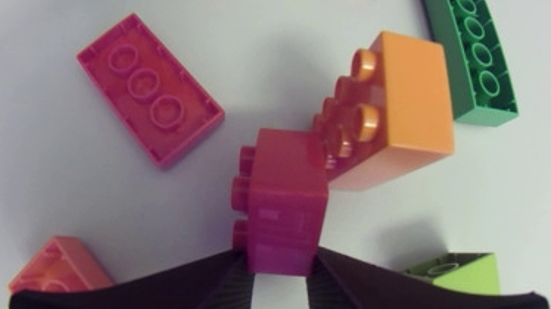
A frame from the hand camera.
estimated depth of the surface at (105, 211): 12 cm
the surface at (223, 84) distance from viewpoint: 14 cm
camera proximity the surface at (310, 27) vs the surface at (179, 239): the surface at (179, 239)
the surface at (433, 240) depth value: 13 cm
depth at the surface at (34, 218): 11 cm
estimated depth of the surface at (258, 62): 14 cm
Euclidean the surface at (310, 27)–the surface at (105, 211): 12 cm
